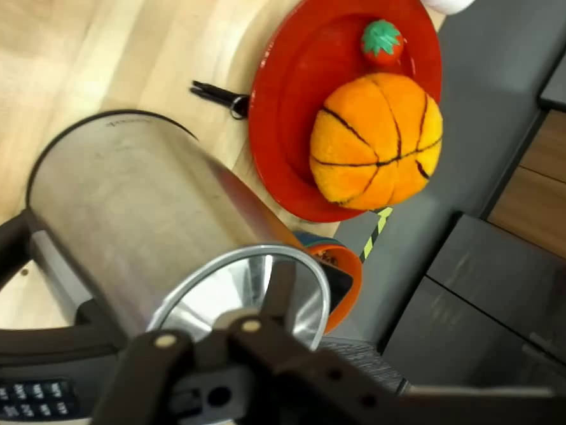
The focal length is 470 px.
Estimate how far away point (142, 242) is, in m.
0.245
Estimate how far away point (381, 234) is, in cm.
242.6
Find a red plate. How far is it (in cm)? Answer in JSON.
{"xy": [287, 83], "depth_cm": 45.3}
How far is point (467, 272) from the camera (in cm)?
256.6
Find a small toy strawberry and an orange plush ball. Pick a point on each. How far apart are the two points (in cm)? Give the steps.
Small toy strawberry: pixel (381, 47), depth: about 46.8 cm
Orange plush ball: pixel (376, 137), depth: about 43.5 cm
Offset across the image: about 9.7 cm
Depth offset = 46.8 - 43.5 = 3.3 cm
Distance = sqrt(offset across the image^2 + depth offset^2) = sqrt(9.7^2 + 3.3^2) = 10.2 cm
